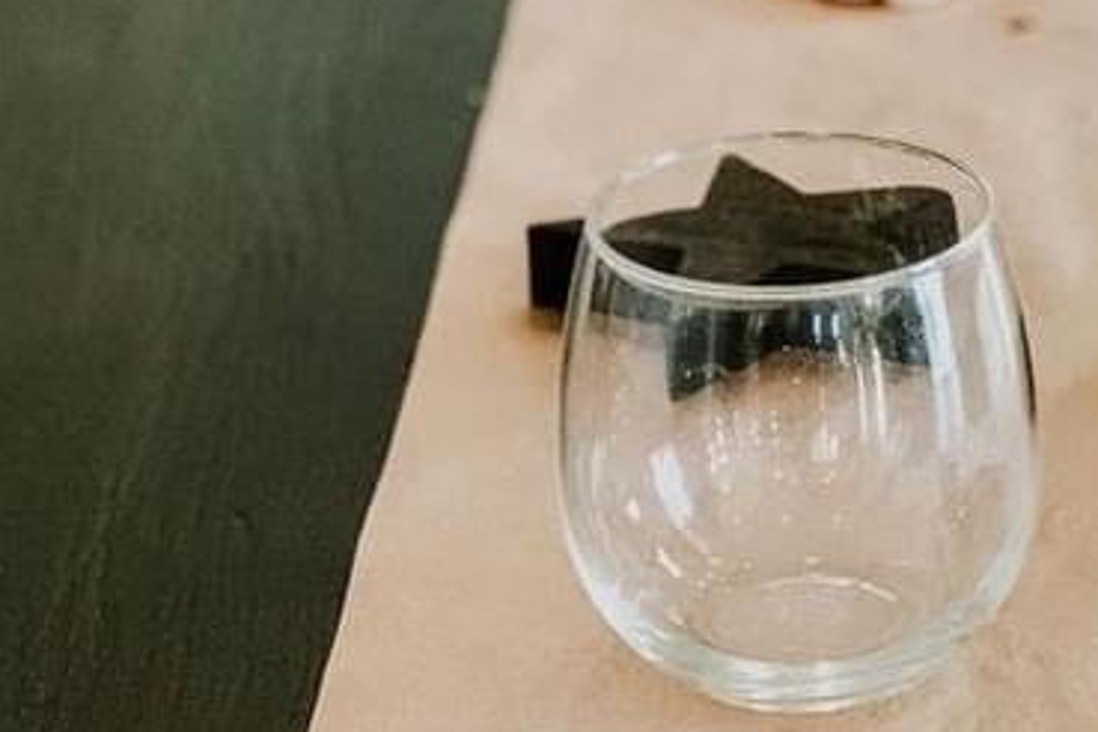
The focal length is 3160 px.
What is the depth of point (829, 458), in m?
0.759
